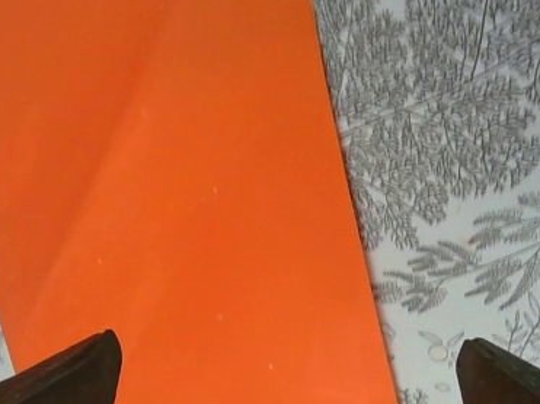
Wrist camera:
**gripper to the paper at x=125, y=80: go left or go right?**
Left.

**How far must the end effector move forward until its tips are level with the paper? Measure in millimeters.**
172 mm.

